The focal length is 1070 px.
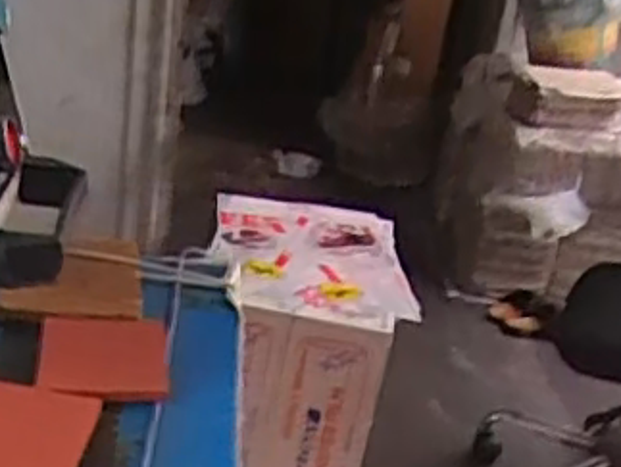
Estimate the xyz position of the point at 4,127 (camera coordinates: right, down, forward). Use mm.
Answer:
(-158, -55, 549)

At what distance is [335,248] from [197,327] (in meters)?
1.243

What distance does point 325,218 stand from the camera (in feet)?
6.722

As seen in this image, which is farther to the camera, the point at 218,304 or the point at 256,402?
the point at 256,402

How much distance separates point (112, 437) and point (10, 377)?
0.076 metres

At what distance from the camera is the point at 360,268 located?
1.884m

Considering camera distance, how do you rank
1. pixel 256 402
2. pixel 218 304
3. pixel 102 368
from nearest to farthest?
pixel 102 368, pixel 218 304, pixel 256 402

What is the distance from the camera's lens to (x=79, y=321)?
0.683 meters

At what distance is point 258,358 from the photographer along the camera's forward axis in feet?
5.470

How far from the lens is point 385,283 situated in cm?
183.5

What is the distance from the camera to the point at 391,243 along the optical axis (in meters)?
2.025

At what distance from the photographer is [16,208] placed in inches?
24.34

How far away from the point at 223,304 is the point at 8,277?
0.258m

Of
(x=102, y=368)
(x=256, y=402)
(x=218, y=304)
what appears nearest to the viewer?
(x=102, y=368)

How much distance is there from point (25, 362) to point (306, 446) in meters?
1.223

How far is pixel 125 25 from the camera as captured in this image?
172.1cm

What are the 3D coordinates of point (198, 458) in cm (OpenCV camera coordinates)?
(-6.0, 12.1, 56.7)

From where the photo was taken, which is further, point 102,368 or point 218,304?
point 218,304

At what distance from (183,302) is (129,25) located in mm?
1074

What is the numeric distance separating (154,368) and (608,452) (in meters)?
2.032

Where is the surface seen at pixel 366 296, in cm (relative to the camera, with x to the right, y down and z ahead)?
(8.9, 10.4, 176.1)

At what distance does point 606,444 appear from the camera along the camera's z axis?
97.72 inches
